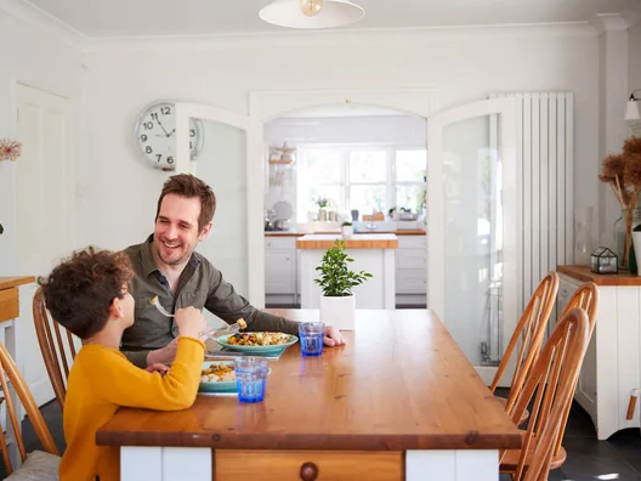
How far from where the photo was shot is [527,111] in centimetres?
495

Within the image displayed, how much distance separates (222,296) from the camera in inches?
101

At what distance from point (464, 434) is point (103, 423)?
78cm

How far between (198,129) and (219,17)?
0.80 m

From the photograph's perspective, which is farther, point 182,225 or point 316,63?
point 316,63

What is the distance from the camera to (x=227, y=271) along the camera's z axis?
5.24 m

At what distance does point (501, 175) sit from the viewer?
16.3 feet

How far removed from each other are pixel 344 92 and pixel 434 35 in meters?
0.73

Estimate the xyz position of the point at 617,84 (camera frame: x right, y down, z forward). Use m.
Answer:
(1.95, -1.02, 4.79)

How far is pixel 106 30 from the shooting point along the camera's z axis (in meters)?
4.96

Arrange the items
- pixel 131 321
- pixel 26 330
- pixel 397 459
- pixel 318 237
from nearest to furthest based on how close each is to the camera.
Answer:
1. pixel 397 459
2. pixel 131 321
3. pixel 26 330
4. pixel 318 237

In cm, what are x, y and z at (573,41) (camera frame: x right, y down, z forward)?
(173, -135, 497)

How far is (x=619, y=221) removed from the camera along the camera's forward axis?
14.3 ft

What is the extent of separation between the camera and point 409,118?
969 centimetres

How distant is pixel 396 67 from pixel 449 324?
1.85m

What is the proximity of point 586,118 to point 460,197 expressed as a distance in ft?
3.28

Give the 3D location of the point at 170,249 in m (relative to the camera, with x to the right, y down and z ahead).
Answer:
(-0.47, 0.03, 2.24)

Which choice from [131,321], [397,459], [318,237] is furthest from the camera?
[318,237]

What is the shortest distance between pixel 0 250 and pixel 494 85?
11.0 ft

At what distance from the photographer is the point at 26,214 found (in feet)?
14.6

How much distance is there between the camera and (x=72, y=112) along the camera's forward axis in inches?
200

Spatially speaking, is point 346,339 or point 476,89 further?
point 476,89

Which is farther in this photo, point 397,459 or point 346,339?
point 346,339
